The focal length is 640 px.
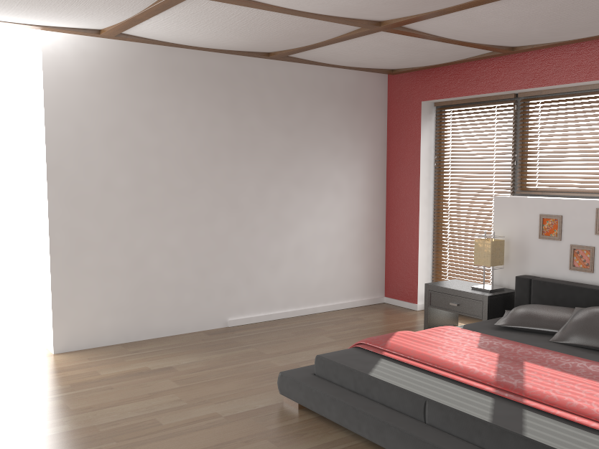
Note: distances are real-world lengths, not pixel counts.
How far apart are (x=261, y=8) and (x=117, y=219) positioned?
7.27 ft

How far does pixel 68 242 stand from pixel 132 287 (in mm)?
633

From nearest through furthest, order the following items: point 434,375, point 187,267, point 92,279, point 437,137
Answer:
1. point 434,375
2. point 92,279
3. point 187,267
4. point 437,137

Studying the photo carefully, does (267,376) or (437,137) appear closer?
(267,376)

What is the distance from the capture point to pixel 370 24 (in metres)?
4.18

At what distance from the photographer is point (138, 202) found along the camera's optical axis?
524 cm

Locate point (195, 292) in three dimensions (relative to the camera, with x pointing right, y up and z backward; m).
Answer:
(-0.90, -0.59, -5.58)

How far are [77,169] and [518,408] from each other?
3629 mm

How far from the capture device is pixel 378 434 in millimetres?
3106

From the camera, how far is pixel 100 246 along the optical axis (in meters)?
5.09

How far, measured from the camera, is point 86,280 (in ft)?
16.6

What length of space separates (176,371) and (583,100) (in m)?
3.82

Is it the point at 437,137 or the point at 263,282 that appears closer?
the point at 263,282

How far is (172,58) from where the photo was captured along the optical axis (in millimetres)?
5322

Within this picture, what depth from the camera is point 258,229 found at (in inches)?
232

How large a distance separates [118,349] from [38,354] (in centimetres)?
59

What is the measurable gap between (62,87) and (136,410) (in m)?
2.52

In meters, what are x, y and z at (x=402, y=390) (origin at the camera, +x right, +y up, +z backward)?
(0.52, -0.84, -3.19)

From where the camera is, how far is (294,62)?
6.00 meters

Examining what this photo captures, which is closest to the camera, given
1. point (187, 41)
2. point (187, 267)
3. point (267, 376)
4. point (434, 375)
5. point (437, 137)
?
point (434, 375)

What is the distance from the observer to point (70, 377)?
437cm

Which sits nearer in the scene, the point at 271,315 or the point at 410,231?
the point at 271,315

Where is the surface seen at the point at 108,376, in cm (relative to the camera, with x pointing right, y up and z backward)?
(-131, -104, -440)
